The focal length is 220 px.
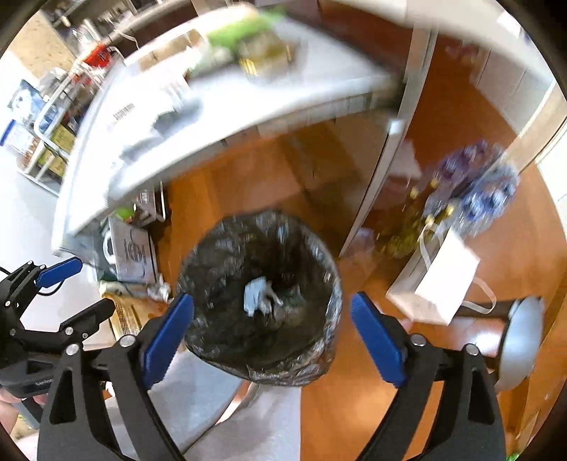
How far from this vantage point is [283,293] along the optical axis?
21.11 inches

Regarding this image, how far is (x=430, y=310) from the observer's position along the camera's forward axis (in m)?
0.494

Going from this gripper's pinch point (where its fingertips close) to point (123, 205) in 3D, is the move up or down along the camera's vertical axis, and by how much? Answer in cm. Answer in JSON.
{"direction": "up", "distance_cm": 6.7}

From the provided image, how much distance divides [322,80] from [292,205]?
2.424 ft

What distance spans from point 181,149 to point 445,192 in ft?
2.567

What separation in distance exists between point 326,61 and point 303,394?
0.926m

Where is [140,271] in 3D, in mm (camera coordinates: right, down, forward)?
(-526, 129, 748)

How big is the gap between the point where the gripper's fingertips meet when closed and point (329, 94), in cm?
15.4

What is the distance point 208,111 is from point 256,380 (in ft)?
1.151

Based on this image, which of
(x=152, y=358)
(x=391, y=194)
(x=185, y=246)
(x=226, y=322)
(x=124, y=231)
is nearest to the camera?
(x=152, y=358)

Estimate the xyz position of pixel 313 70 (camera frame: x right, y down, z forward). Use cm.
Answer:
(3.8, -15.6, 15.6)

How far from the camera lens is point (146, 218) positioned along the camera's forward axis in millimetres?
855

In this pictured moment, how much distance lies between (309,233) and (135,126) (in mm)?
285

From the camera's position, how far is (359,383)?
64.9 centimetres

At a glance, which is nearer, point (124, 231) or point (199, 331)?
point (199, 331)

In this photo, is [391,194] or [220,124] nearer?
[220,124]

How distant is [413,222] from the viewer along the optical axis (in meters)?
0.635

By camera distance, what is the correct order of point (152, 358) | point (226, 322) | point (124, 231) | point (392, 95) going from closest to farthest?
point (152, 358), point (392, 95), point (226, 322), point (124, 231)

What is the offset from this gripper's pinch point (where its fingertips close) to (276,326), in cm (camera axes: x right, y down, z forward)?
(0.9, 18.4, 39.2)

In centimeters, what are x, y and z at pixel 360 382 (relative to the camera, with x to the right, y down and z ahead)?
(33.2, 54.2, 64.9)

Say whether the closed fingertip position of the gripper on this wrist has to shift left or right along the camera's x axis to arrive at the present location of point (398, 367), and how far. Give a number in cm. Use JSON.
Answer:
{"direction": "right", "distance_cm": 4.4}

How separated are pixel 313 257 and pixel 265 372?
0.636 ft

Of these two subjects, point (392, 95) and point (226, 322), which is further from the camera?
point (226, 322)

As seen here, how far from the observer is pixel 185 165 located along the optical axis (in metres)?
0.159

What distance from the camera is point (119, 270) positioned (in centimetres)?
61.6

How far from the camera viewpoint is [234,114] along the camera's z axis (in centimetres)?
14.8

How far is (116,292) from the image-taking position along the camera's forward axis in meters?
0.651
